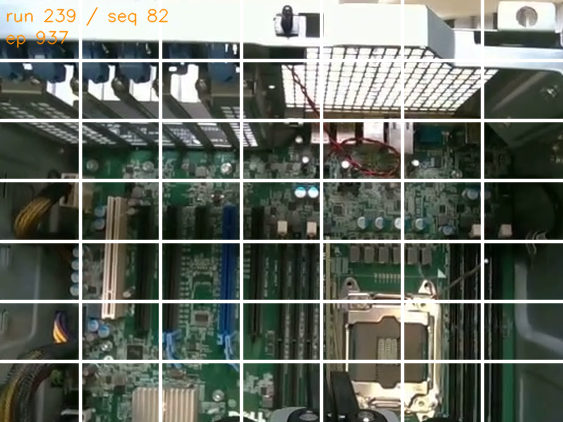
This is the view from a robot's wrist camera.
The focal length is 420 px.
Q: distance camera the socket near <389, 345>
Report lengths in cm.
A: 29
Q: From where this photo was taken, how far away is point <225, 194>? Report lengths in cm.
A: 31
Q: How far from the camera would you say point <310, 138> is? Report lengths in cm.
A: 31
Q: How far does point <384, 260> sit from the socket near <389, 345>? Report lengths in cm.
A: 6
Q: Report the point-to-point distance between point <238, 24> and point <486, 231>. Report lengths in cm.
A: 22
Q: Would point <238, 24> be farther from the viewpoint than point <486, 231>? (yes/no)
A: No.
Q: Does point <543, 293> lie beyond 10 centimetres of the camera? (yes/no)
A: Yes.
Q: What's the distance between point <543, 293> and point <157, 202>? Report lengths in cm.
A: 28
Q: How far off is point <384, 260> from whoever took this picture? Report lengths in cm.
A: 30
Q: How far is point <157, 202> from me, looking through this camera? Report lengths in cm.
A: 31
